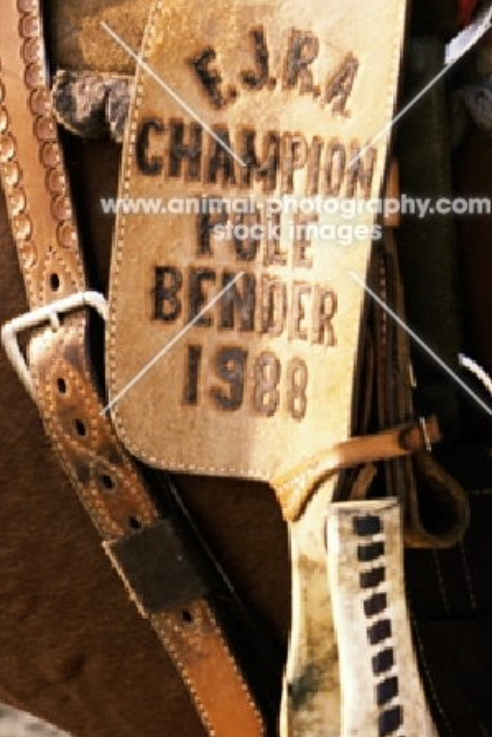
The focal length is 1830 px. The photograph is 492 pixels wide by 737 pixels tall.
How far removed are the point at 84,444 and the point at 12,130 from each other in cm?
29

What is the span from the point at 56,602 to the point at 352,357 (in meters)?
0.44

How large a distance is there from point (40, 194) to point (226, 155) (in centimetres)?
18

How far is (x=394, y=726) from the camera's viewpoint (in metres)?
1.54

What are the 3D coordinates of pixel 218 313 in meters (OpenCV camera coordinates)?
(-0.02, -0.05, 1.59)

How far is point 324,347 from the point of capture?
5.00ft

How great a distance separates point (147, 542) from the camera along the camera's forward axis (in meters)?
1.65

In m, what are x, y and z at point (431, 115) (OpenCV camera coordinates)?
(0.15, -0.20, 1.47)

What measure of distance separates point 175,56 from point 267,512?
41 cm

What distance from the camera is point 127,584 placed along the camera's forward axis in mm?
1688

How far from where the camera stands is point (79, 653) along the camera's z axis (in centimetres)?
179

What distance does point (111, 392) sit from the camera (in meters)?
1.62

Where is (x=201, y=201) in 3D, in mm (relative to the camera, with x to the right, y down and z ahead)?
(-38, -144, 1575)

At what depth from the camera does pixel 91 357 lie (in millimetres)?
1632

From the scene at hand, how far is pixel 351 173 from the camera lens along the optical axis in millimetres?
1492

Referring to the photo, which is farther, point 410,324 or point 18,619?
point 18,619

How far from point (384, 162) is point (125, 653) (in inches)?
23.0

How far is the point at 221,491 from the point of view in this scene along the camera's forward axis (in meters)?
1.65

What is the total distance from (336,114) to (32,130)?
0.29 metres
